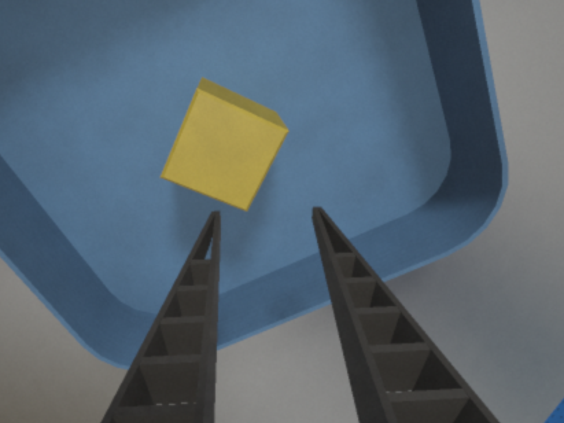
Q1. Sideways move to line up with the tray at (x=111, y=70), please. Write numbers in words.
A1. Seventy-one millimetres to the left

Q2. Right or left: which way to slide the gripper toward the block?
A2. Left

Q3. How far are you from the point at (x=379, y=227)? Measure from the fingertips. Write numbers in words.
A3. One hundred eighteen millimetres

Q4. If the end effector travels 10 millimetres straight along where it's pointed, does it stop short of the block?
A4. Yep

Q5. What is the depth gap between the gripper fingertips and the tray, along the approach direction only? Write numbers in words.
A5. Seventy-eight millimetres

